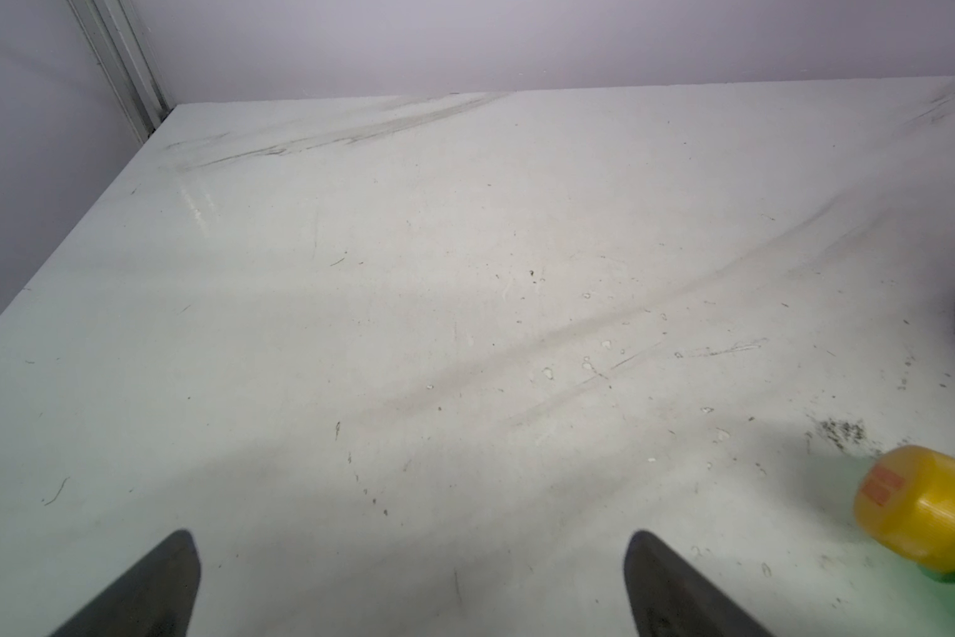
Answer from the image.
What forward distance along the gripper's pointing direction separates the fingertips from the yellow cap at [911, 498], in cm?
1.9 cm
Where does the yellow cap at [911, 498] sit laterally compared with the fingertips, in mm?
136 mm right
